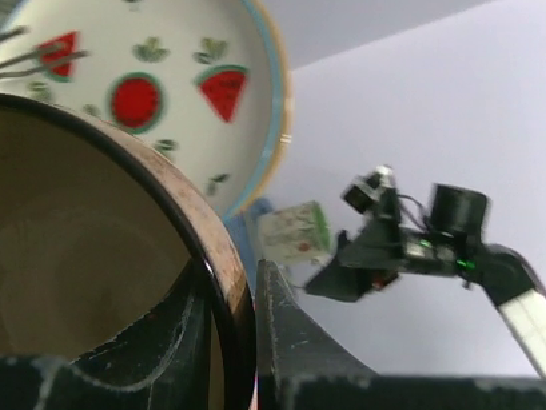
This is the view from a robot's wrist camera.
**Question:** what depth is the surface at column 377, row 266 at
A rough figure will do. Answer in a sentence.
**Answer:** The distance from the camera to the surface at column 377, row 266 is 59 centimeters.

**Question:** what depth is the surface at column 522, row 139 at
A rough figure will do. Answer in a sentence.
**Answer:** The distance from the camera to the surface at column 522, row 139 is 96 centimeters.

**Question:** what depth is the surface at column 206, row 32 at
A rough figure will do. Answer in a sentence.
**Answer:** The distance from the camera to the surface at column 206, row 32 is 34 centimeters.

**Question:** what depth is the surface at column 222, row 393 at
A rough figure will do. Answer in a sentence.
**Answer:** The distance from the camera to the surface at column 222, row 393 is 12 centimeters.

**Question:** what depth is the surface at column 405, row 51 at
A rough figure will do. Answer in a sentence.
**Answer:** The distance from the camera to the surface at column 405, row 51 is 101 centimeters.

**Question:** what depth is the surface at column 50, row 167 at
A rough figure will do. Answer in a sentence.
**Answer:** The distance from the camera to the surface at column 50, row 167 is 16 centimeters.

